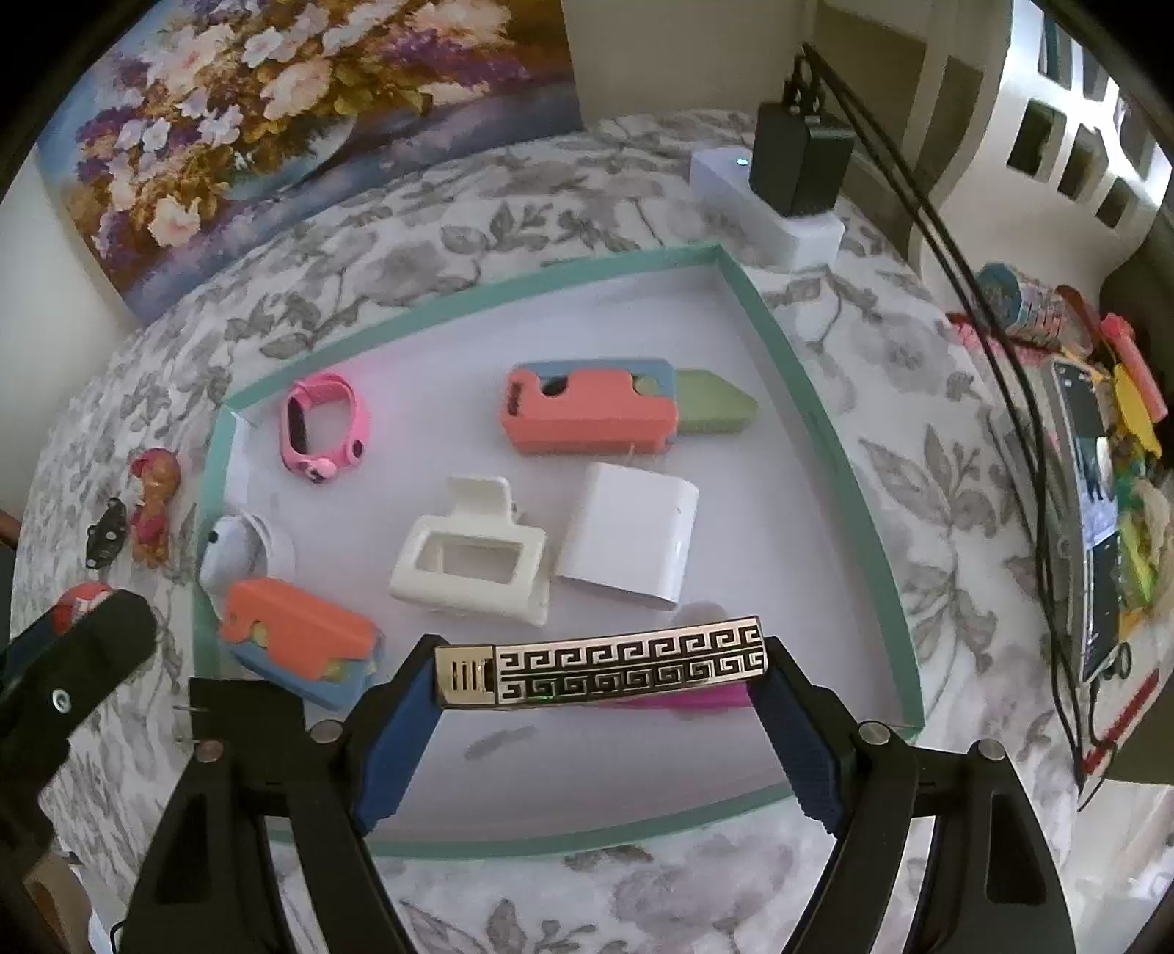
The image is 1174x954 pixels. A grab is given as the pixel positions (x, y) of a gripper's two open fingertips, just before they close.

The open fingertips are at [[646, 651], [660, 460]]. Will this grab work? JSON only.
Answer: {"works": true}

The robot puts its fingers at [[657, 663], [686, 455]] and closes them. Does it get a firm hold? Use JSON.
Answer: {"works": true}

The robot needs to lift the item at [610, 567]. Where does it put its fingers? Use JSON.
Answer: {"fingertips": [[611, 452], [651, 649]]}

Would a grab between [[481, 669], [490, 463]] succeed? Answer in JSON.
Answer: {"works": true}

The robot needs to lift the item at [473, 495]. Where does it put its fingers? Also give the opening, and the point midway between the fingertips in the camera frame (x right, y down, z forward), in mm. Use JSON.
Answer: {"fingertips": [[470, 462], [501, 680]], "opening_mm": 89, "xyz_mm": [-43, 18, 168]}

